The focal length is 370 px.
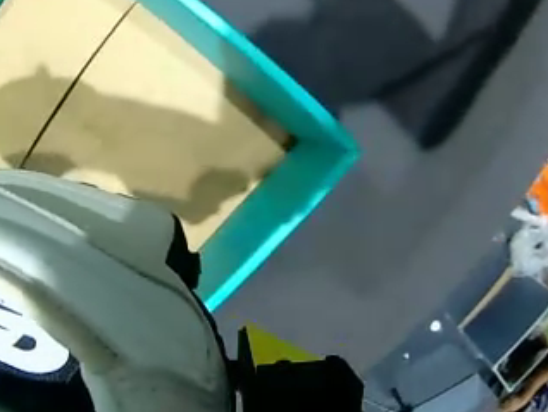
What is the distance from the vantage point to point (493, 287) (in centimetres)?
141.4

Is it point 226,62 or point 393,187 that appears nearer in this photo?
point 226,62

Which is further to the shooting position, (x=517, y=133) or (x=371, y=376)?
(x=371, y=376)

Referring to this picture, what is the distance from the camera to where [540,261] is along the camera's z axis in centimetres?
129.8

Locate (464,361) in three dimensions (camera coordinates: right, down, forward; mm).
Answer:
(981, 778, 1546)

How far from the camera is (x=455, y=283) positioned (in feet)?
1.435

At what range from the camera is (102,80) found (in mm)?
316

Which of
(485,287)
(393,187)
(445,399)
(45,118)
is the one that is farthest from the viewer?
(445,399)

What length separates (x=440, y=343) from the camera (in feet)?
4.853

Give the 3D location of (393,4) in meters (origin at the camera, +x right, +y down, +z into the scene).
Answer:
(0.133, -0.210, 0.331)

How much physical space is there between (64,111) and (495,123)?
49.0 centimetres

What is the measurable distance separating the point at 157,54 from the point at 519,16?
0.447m

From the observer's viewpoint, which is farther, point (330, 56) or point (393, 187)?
point (393, 187)

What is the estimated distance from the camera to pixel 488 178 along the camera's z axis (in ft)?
1.312

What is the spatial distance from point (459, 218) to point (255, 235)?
282 millimetres

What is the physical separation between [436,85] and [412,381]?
160.9 centimetres

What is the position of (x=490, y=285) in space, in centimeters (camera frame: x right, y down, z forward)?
(98.3, 35.8, 141.1)

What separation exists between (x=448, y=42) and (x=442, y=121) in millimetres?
92

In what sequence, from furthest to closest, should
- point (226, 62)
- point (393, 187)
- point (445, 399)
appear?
1. point (445, 399)
2. point (393, 187)
3. point (226, 62)

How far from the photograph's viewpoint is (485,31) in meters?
0.348

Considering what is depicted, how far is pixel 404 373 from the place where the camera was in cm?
150.5

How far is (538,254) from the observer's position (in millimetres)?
1302

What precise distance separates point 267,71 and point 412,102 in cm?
22.1
